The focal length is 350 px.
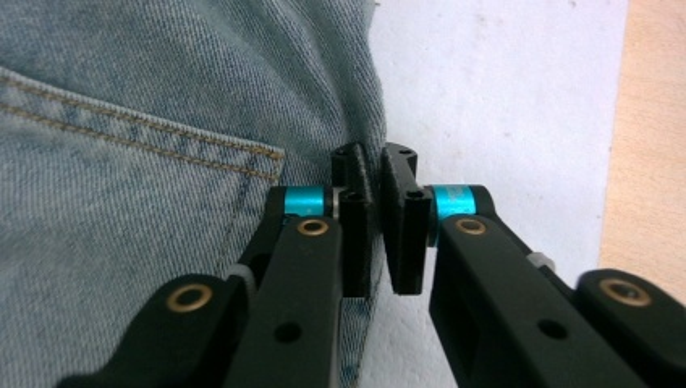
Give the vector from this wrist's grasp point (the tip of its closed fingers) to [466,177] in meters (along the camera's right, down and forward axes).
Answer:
(0.037, -0.013, 0.018)

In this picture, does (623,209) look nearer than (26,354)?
No

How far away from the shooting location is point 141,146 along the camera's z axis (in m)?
0.115

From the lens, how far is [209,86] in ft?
0.383

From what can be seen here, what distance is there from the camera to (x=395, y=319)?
11.3cm

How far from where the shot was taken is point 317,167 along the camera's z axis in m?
0.116

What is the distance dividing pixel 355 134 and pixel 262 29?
4.8 cm

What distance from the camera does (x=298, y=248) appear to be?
69 millimetres

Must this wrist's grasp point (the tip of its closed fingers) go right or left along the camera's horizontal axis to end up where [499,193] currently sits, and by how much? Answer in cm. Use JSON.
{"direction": "right", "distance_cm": 4.9}

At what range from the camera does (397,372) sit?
10.8 centimetres

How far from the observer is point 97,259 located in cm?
10.3

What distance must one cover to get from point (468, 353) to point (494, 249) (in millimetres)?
20

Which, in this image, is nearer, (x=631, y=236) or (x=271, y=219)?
(x=271, y=219)

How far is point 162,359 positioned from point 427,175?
0.104 m

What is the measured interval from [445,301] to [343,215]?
30 mm

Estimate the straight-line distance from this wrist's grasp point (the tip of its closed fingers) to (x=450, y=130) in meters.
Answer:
0.051

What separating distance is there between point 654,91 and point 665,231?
0.204 feet

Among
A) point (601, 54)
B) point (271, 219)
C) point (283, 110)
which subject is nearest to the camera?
point (271, 219)

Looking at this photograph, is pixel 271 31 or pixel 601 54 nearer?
pixel 271 31

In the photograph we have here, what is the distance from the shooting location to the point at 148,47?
0.120 metres

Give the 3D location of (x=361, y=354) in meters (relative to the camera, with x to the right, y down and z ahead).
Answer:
(0.006, 0.050, 0.109)

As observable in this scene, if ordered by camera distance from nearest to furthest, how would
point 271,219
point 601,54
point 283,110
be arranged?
point 271,219
point 283,110
point 601,54

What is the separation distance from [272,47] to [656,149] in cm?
15.4

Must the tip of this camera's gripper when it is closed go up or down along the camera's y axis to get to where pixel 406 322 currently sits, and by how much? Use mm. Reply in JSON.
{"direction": "down", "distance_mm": 35}

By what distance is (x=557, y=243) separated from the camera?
124mm

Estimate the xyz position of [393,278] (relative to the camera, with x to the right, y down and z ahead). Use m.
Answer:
(0.013, 0.022, 0.092)

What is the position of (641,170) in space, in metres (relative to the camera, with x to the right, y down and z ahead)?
(0.117, -0.009, 0.136)
